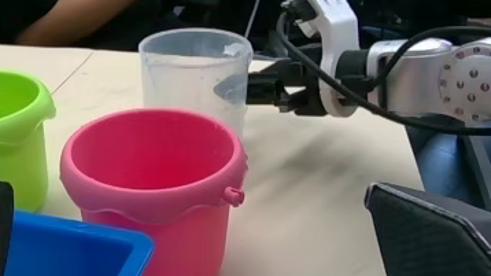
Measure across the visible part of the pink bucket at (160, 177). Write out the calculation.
Actual size ≈ 12.9 cm
Edge pixels: (115, 114), (220, 263)
Size in pixels = sqrt((220 - 115)^2 + (263 - 114)^2) = 182 px
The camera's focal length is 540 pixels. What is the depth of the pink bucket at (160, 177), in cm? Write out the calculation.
Depth = focal length * actual size / size in pixels = 540 * 12.9 / 182 = 38.3 cm
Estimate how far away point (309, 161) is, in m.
0.500
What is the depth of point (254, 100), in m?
0.508
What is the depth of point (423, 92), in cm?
41.9
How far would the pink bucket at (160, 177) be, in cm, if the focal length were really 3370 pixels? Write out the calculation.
Depth = focal length * actual size / size in pixels = 3370 * 12.9 / 182 = 238.9 cm
